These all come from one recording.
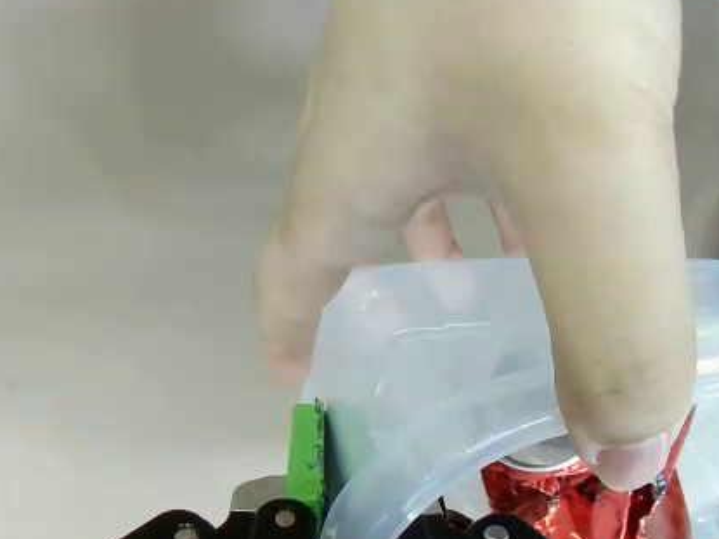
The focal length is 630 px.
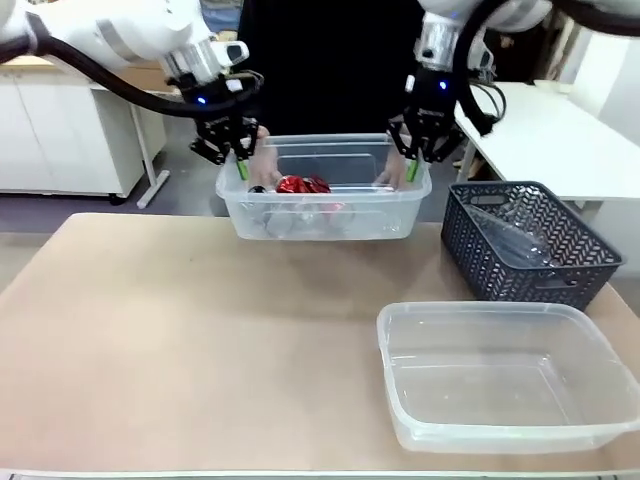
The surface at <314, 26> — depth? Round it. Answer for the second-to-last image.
roughly 30 cm
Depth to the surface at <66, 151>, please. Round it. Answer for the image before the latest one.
roughly 28 cm
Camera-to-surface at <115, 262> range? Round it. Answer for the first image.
roughly 31 cm
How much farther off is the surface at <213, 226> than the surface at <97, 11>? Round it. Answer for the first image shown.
roughly 6 cm
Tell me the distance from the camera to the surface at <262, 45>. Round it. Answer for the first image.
roughly 29 cm
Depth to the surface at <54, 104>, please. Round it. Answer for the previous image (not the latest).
roughly 27 cm
